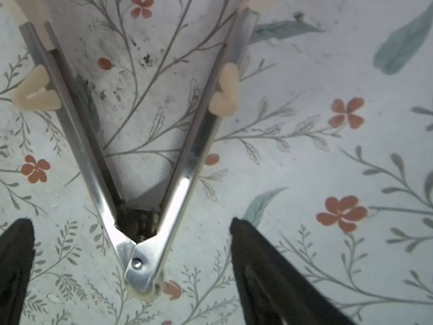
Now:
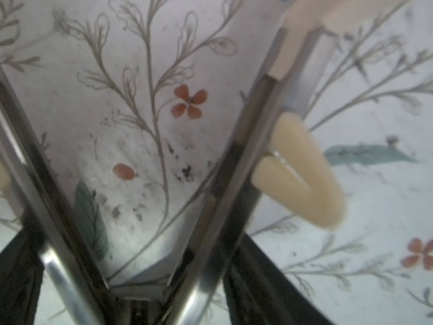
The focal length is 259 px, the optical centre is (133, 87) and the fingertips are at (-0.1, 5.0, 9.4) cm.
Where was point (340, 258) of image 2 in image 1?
[275, 121]
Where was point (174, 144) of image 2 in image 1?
[136, 39]
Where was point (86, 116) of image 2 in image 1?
[77, 25]
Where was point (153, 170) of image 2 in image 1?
[123, 60]
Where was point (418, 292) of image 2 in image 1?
[350, 150]
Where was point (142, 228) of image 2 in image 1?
[121, 106]
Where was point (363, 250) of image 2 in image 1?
[293, 113]
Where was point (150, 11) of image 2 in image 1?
out of view
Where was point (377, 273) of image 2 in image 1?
[310, 134]
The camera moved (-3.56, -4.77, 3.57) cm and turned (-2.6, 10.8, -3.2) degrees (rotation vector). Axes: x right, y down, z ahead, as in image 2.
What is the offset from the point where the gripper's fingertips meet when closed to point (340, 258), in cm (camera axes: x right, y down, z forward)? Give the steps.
Same point in image 1: (275, 121)
Lens distortion: small
With the camera's turn undone = (275, 121) rotated by (2.6, -10.8, 3.2) degrees = (215, 113)
Parallax in y = 113 − 258 = -145 px
Pixels from centre = 113 − 87 = 26 px
Depth = (focal length × move down − pixels from centre × move ahead) / parallax = (259 × (-4.77) − 26 × 3.57) / (-145) = (-1235.43 − 92.82) / (-145) = -1328.25 / (-145) = 9.2 cm
Right of the camera ≈ 7.4 cm
Down from the camera ≈ 5.7 cm
From the fingertips = (right, down, depth) − fingertips = (7.4, 5.7, 9.2) − (-0.1, 5.0, 9.4) = (7.5, 0.7, -0.2) cm
Between the fingers? no
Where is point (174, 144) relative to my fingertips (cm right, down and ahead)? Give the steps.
Same point in image 1: (136, 39)
Lens distortion: small
With the camera's turn undone = (136, 39) rotated by (2.6, -10.8, 3.2) degrees = (90, 25)
Parallax in y = 25 − 144 = -119 px
Pixels from centre = 25 − 87 = -62 px
Depth = (focal length × move down − pixels from centre × move ahead) / parallax = (259 × (-4.77) − (-62) × 3.57) / (-119) = (-1235.43 − (-221.34)) / (-119) = -1014.09 / (-119) = 8.5 cm
Right of the camera = (x − centre x) × depth / focal length = (174 − 133) × 8.5 / 259 = 1.3 cm
Down from the camera = (y − centre y) × depth / focal length = (144 − 87) × 8.5 / 259 = 1.9 cm
From the fingertips = (right, down, depth) − fingertips = (1.3, 1.9, 8.5) − (-0.1, 5.0, 9.4) = (1.4, -3.1, -0.9) cm
Between the fingers? no
